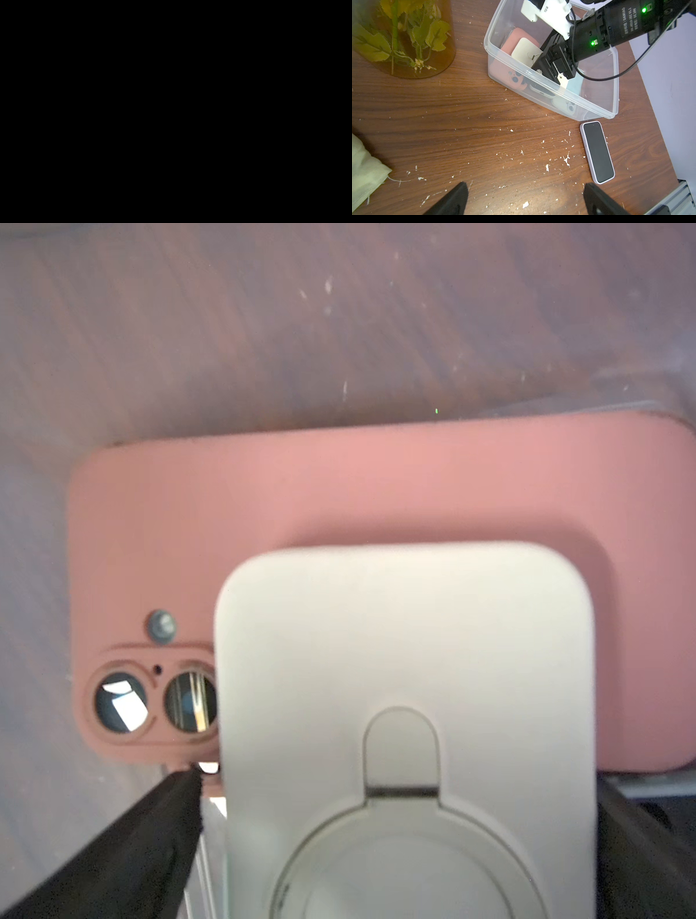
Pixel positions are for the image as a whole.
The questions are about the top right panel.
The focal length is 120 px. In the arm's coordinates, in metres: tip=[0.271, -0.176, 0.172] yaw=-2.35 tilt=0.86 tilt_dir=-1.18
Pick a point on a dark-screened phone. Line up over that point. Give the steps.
Dark-screened phone: at (597, 151)
Going straight down, the gripper lands at: (491, 166)
Offset right in the image ≈ 0.280 m
Offset up in the image ≈ 0.025 m
Image right, in the arm's axes = (cos(yaw), sin(yaw)) = (cos(-2.35), sin(-2.35)) = (-0.703, -0.711)
Image up, in the arm's axes = (-sin(yaw), cos(yaw)) = (0.711, -0.703)
Move = offset right · image right + offset up · image up = 0.280 · (-0.703, -0.711) + 0.025 · (0.711, -0.703) = (-0.179, -0.217) m
New position = tip + move = (0.271, -0.176) + (-0.179, -0.217) = (0.092, -0.393) m
Distance to move = √((-0.179)² + (-0.217)²) = 0.281 m
Already lined up (within 0.02 m)? 0.281 ≥ 0.02, so no
